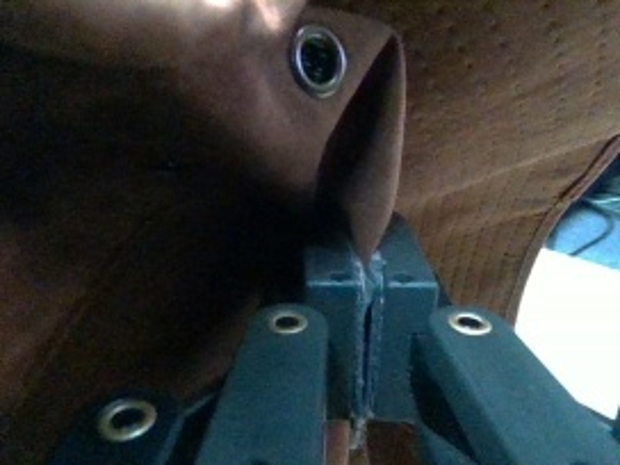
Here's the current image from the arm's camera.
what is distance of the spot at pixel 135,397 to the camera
about 2.5 inches
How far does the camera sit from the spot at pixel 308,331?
about 2.9 inches
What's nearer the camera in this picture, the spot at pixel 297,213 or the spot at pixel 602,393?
the spot at pixel 297,213
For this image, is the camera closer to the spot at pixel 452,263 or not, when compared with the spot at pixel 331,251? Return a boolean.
false
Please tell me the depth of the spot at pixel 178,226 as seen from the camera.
about 3.5 inches
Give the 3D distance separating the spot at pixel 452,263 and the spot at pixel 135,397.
about 5.1 inches
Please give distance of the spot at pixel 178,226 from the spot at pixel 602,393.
about 16.0 inches
